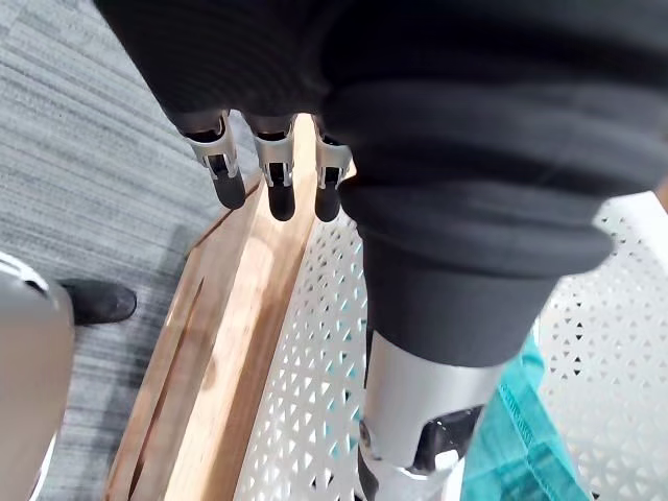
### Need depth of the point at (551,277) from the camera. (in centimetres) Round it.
Roughly 7cm from the viewpoint.

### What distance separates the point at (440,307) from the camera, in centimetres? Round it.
Around 7cm.

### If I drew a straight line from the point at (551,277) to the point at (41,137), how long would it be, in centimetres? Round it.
Best guess: 74cm.

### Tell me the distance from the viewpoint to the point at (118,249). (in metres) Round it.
It's about 0.57m away.

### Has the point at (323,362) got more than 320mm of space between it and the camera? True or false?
False

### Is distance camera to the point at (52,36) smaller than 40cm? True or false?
False

